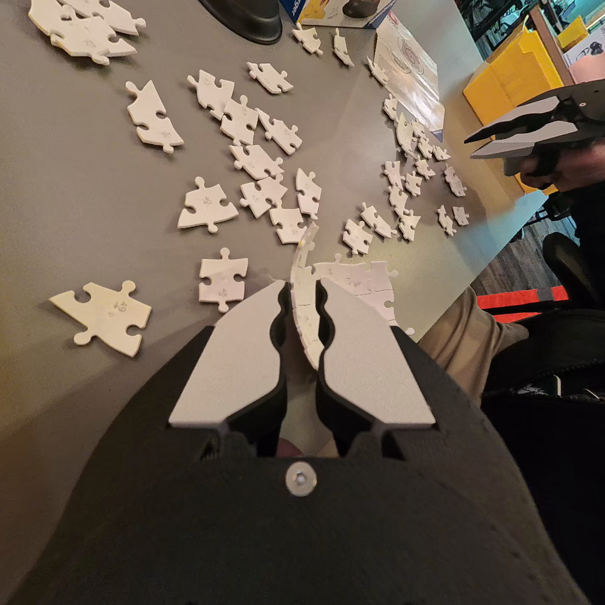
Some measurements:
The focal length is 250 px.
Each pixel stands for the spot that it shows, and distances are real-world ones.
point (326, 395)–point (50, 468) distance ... 117 millimeters
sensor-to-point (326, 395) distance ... 69 millimeters
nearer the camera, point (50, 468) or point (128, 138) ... point (50, 468)
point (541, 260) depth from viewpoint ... 2868 millimeters
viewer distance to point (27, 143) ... 121 millimeters
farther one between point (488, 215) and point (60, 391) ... point (488, 215)
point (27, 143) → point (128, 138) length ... 44 millimeters
